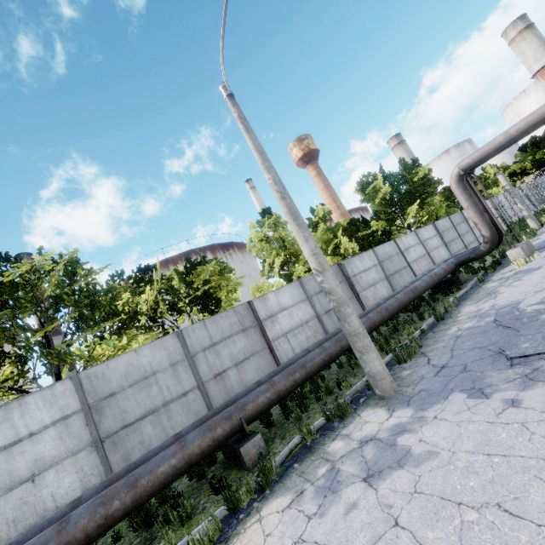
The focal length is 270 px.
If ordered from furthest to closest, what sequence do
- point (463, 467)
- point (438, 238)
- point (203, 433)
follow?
point (438, 238) → point (203, 433) → point (463, 467)

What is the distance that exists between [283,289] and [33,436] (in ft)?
28.9

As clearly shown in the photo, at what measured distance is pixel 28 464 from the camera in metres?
6.41

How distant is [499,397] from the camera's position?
4.30 m

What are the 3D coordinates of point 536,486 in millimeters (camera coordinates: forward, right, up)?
(2748, 2666, -2160)

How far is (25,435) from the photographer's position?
21.5 ft

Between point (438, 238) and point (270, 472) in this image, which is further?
point (438, 238)

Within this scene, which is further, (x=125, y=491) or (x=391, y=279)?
(x=391, y=279)

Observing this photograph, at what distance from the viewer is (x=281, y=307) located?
37.6ft

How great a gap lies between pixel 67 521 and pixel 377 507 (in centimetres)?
488

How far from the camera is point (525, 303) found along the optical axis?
7285mm

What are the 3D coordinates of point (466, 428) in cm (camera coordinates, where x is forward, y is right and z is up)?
(399, 284, -229)

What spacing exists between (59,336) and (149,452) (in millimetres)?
64248

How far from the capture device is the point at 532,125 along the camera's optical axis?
10922 mm

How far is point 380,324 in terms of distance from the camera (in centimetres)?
958

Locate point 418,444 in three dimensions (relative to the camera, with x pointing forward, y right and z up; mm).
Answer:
(4164, 2232, -2622)

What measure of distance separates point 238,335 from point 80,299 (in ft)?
18.8

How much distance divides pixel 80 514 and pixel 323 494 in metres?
4.01

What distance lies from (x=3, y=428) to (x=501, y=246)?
2306 centimetres

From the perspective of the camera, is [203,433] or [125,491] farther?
[203,433]

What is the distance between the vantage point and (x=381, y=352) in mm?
9383

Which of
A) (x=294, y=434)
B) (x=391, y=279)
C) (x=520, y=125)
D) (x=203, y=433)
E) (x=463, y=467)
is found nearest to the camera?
(x=463, y=467)

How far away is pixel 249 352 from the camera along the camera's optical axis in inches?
392
